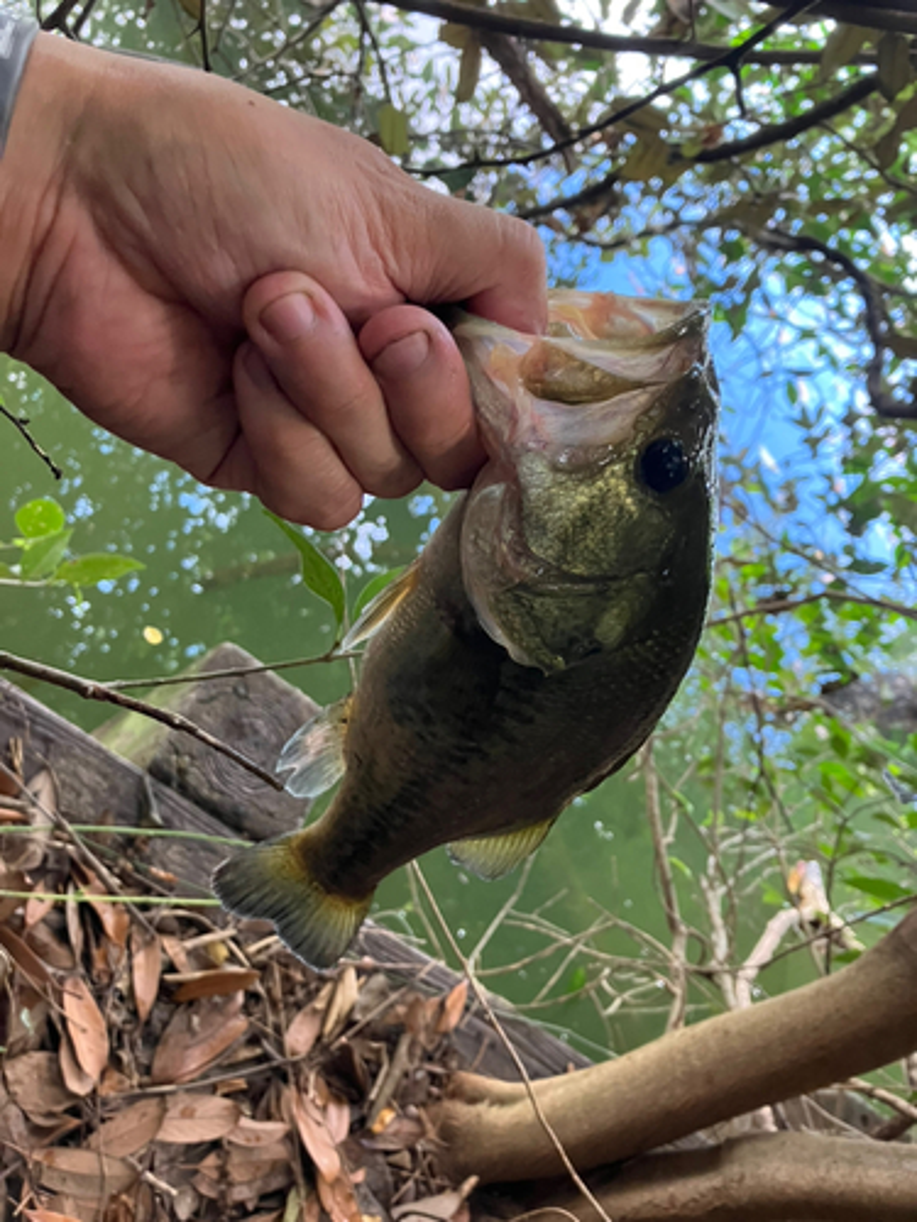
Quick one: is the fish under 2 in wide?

no

